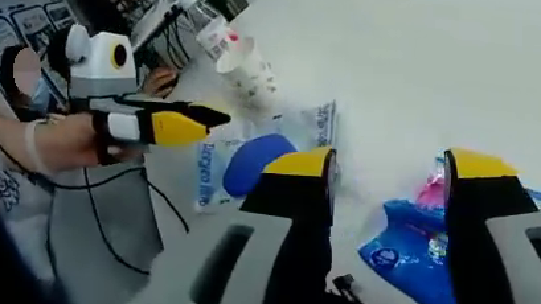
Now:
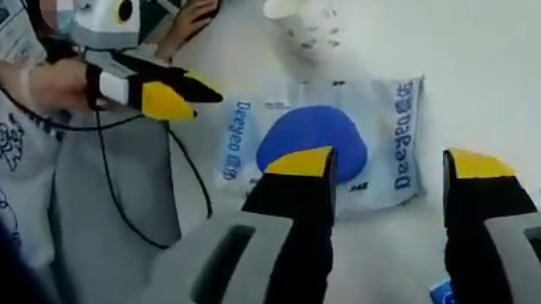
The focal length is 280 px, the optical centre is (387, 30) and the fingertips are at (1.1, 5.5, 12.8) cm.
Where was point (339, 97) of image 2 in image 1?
[279, 127]
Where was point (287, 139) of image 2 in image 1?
[246, 166]
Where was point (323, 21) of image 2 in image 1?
[261, 72]
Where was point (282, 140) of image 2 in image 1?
[242, 168]
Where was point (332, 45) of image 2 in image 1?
[270, 90]
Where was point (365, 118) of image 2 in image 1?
[299, 138]
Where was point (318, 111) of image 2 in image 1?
[266, 140]
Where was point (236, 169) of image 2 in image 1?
[208, 196]
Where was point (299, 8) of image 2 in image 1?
[243, 62]
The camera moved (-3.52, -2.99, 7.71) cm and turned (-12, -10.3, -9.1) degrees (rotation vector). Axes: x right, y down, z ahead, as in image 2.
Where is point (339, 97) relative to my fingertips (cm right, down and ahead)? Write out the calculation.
In image 1: (279, 127)
Lens distortion: too large to triangulate
Estimated depth ≈ 24.1 cm
Right of the camera ≈ -4.3 cm
Down from the camera ≈ 6.0 cm
From the fingertips = (right, down, depth) − fingertips = (-4.3, 6.0, 24.1) − (1.1, 5.5, 12.8) = (-5.4, 0.5, 11.3) cm
Between the fingers? no
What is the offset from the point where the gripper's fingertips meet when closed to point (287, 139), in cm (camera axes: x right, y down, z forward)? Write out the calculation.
In image 1: (246, 166)
Lens distortion: too large to triangulate
Estimated depth ≈ 22.4 cm
Right of the camera ≈ -8.9 cm
Down from the camera ≈ 9.8 cm
From the fingertips = (right, down, depth) − fingertips = (-8.9, 9.8, 22.4) − (1.1, 5.5, 12.8) = (-10.0, 4.3, 9.6) cm
Between the fingers? no
